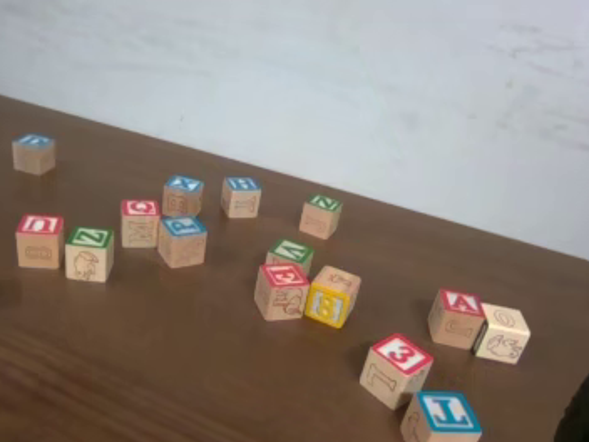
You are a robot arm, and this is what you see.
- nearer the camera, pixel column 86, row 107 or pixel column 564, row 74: pixel column 564, row 74
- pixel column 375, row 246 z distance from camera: 53 centimetres
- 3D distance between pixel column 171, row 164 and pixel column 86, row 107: 18 centimetres
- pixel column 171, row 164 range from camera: 62 centimetres
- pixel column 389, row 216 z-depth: 60 centimetres
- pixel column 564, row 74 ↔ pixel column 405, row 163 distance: 17 centimetres
